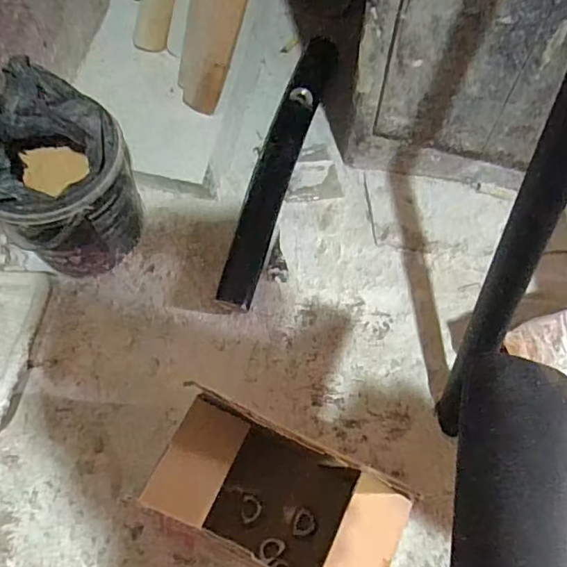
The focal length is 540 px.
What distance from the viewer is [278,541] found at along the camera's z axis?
1.348 ft

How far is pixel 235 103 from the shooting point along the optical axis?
0.598 metres

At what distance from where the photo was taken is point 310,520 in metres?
0.416

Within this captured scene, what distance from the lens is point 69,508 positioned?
0.429m

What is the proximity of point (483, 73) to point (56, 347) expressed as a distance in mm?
427

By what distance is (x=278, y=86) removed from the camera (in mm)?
629

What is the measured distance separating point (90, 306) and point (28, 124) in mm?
168

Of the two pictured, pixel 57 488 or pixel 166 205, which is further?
pixel 166 205

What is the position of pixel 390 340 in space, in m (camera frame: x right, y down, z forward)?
(0.097, 0.051, 0.492)

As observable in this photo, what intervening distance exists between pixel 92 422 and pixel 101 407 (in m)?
0.013

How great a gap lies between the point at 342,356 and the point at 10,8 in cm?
42.6

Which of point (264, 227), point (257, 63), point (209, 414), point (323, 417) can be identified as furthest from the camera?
point (257, 63)

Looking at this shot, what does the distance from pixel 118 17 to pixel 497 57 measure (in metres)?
0.436

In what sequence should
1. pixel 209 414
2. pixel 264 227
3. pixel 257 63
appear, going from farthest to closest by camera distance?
pixel 257 63 > pixel 264 227 > pixel 209 414

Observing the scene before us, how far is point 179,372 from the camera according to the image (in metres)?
0.476

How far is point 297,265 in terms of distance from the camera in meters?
0.522

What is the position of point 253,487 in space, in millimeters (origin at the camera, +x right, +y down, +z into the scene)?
(-24, 160, 426)

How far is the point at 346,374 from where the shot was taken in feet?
1.572

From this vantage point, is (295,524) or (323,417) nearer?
(295,524)

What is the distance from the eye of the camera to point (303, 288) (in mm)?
513

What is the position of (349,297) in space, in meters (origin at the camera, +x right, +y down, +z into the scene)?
(0.062, 0.013, 0.509)

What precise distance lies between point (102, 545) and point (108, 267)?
0.781ft

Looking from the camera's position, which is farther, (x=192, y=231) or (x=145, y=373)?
(x=192, y=231)
